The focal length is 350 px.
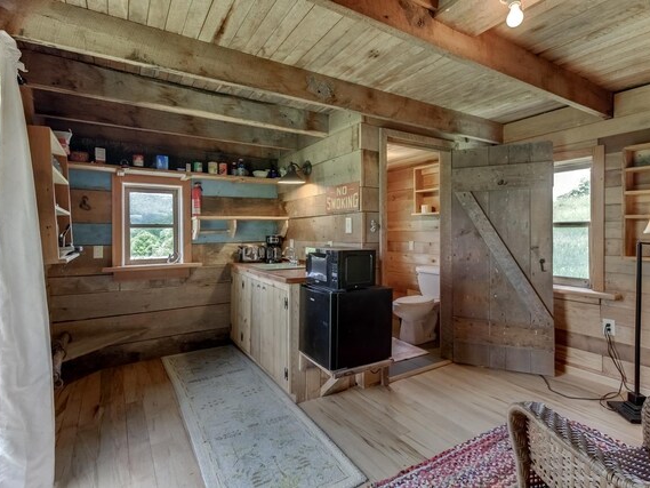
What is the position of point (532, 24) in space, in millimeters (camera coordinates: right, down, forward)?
(1056, -1112, 1734)

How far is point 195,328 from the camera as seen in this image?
3579 mm

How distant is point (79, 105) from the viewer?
2697 millimetres

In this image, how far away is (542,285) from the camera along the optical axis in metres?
2.82

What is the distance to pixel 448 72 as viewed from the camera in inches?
89.6

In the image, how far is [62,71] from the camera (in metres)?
2.16

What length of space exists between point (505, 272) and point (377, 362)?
1472 mm

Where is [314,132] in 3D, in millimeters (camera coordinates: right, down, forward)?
(-86, -959, 2976)

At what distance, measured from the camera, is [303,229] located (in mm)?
3550

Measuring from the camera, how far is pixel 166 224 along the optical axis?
3469mm

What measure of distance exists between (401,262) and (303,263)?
201 cm

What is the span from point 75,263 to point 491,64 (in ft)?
11.4

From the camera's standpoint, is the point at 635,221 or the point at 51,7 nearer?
the point at 51,7

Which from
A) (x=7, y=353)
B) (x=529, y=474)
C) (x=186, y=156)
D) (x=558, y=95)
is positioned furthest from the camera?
(x=186, y=156)

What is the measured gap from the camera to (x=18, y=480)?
154cm

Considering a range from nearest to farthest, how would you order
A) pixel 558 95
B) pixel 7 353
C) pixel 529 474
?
pixel 529 474 → pixel 7 353 → pixel 558 95

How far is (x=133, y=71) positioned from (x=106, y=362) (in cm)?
248

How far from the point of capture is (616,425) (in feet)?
6.92

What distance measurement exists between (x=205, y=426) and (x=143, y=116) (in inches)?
96.2

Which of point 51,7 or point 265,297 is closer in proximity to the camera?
point 51,7

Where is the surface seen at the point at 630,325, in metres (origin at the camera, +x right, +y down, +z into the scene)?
(2.32, 0.62, 2.57)

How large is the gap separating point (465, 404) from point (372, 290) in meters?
1.07

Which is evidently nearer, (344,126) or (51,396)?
(51,396)
